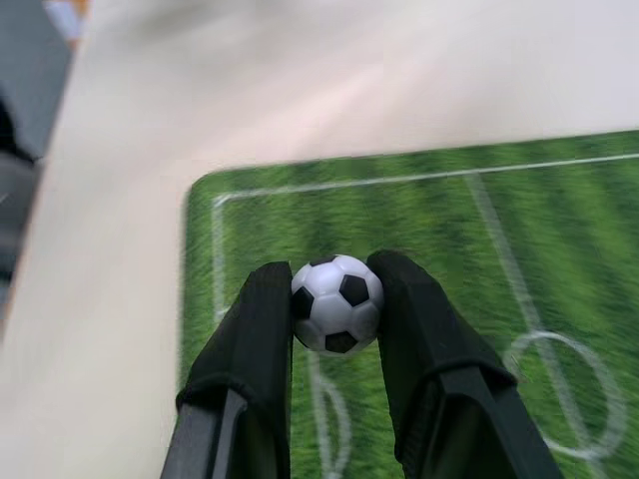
Point (473,213) lies at roughly 16.2 cm from the camera.
A straight line from point (377,460) to point (453,175) would be 11.7 cm long.
In the real scene, point (198,206) and point (268,355) are separated by 10.8 cm, point to point.
Depth-wise, point (453,175) exceeds point (272,309) by 10.1 cm.
The camera depth at point (377,460) is 11.6 cm.
For point (198,206) versus point (268,355), closer to the camera is point (268,355).
Point (54,163) sits 17.0 cm from the camera.
